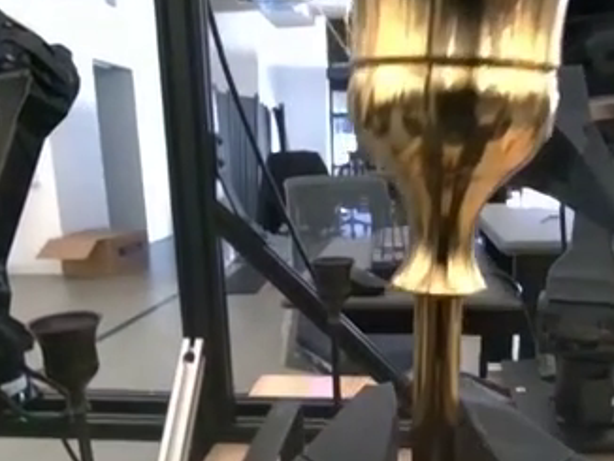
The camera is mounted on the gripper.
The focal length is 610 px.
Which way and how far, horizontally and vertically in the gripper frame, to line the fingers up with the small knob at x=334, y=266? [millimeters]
31 mm to the left, 72 mm down
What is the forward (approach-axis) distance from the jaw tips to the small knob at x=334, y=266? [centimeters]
31.2 cm
